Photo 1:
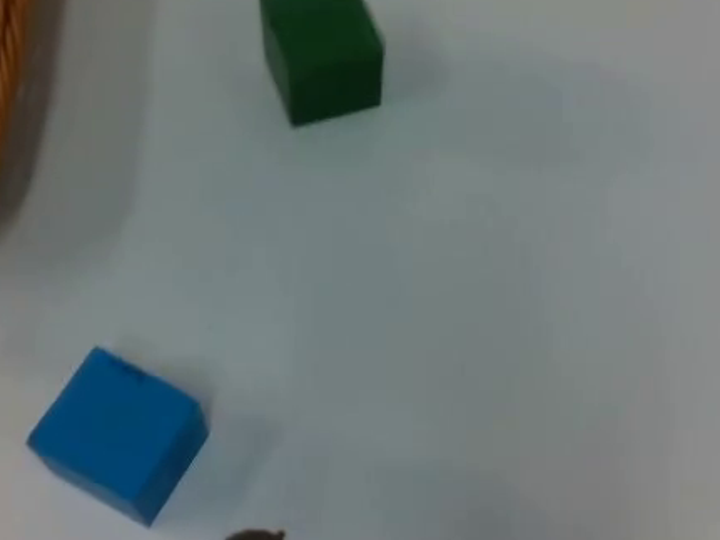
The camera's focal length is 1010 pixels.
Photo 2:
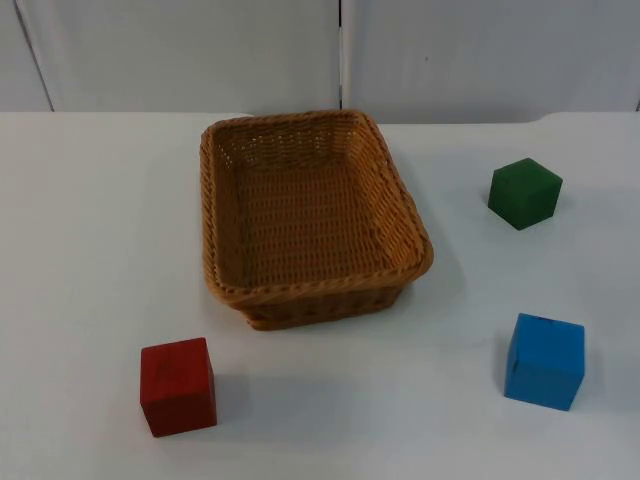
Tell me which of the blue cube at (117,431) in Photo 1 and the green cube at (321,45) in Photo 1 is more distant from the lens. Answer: The green cube
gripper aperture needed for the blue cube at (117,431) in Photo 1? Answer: Approximately 0.061m
